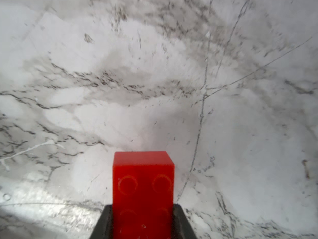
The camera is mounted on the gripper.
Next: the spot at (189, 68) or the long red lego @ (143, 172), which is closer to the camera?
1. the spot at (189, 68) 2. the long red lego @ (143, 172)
2.
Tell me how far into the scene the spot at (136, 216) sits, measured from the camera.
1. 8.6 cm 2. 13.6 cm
1.
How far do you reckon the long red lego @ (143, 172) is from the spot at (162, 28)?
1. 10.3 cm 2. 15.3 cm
1.
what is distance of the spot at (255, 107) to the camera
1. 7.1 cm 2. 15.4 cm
2.
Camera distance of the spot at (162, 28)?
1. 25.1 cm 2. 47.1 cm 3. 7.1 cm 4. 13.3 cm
4.
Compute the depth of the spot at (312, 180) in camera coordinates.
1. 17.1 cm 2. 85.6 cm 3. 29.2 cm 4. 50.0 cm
1.
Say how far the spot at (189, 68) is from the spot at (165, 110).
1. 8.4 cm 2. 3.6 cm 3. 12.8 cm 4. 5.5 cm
2.
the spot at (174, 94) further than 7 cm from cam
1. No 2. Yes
2.
